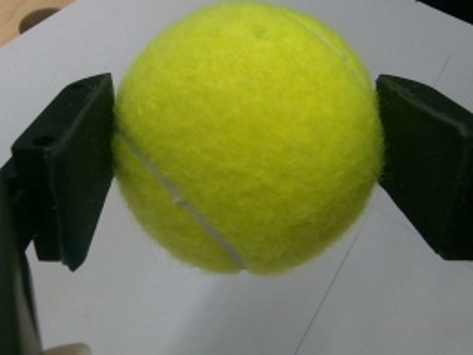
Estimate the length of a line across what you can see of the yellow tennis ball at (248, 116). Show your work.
Real span ~ 5.3 cm
Endpoints: (248, 0), (248, 270)
Apparent span = 270 - 0 = 270 px
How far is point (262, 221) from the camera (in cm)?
7.0
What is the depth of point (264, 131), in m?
0.07
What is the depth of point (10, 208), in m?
0.07
